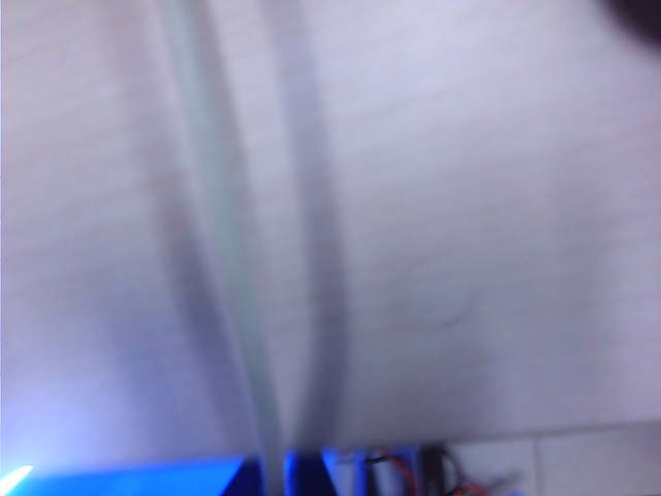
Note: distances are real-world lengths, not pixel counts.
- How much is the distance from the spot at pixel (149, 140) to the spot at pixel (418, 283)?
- 3.9 cm
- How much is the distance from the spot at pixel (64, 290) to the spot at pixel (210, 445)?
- 3.1 cm
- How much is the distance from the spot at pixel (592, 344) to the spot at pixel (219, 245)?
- 5.1 cm
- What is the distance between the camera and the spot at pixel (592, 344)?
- 6.2 cm
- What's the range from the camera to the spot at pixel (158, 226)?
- 6.2 cm
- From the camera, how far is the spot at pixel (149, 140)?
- 5.9 cm
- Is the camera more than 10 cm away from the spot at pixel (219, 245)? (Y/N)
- N
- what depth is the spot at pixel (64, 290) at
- 6.6 cm
